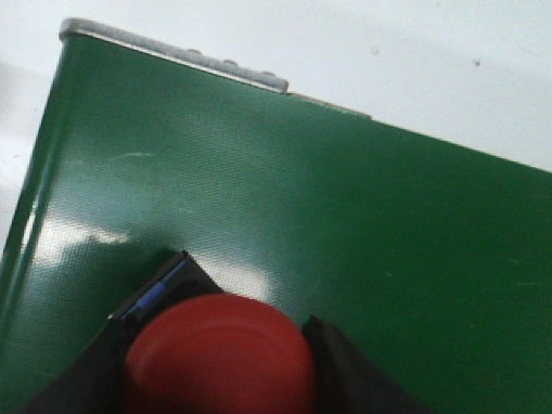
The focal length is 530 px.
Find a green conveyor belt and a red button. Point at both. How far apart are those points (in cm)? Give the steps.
Green conveyor belt: pixel (359, 228), depth ≈ 18.8 cm
Red button: pixel (218, 400), depth ≈ 10.4 cm
Gap in the image plane ≈ 6.1 cm
Depth gap = 18.8 - 10.4 = 8.4 cm
Straight-line distance = √(gap in the image plane² + depth gap²) = √(6.1² + 8.4²) = 10.4 cm
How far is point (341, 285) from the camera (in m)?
0.186
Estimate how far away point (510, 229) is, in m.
0.196
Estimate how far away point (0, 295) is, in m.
0.172
